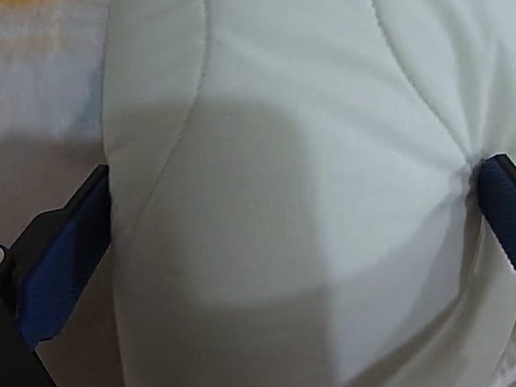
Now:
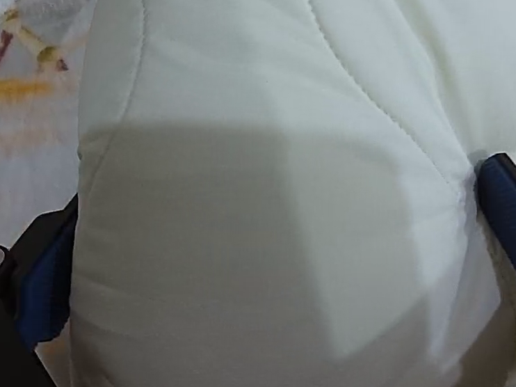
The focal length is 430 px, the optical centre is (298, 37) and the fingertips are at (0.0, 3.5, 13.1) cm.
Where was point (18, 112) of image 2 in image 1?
[21, 17]
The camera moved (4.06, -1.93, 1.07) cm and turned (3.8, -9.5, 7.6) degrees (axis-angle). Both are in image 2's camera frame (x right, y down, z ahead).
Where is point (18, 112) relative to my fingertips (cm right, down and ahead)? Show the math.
Same point in image 1: (21, 17)
Lens distortion: too large to triangulate
Depth by eye ≈ 17.8 cm
Right of the camera ≈ -13.9 cm
Down from the camera ≈ 3.7 cm
From the fingertips = (right, down, depth) − fingertips = (-13.9, 3.7, 17.8) − (0.0, 3.5, 13.1) = (-13.9, 0.2, 4.7) cm
Between the fingers? no
